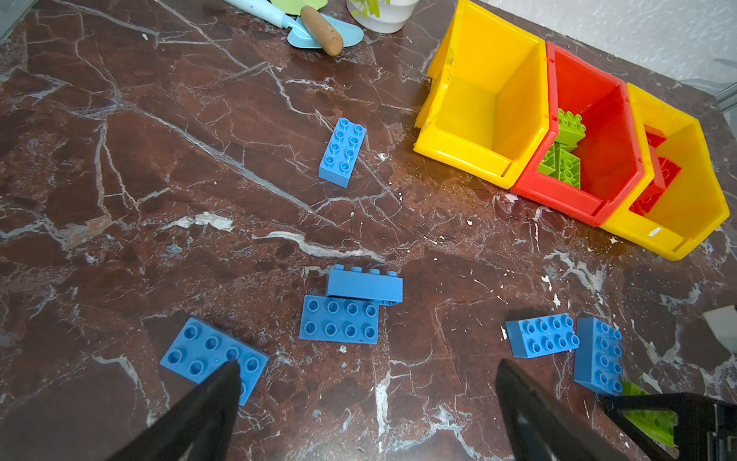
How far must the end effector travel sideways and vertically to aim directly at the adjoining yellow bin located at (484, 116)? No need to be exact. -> Right 7 in, then up 2 in.
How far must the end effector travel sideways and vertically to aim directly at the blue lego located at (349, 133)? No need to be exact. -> Left 1 in, then up 2 in.
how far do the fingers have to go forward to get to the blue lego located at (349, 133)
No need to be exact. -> 9 in.
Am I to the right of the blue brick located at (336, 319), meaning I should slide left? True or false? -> True.
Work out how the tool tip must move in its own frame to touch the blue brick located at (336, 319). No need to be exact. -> Left 1 in, then down 3 in, then forward 4 in.
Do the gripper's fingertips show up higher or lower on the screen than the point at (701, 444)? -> Higher.
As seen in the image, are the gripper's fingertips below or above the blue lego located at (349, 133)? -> Below.
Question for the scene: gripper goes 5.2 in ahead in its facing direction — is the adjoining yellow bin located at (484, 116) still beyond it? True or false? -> True.
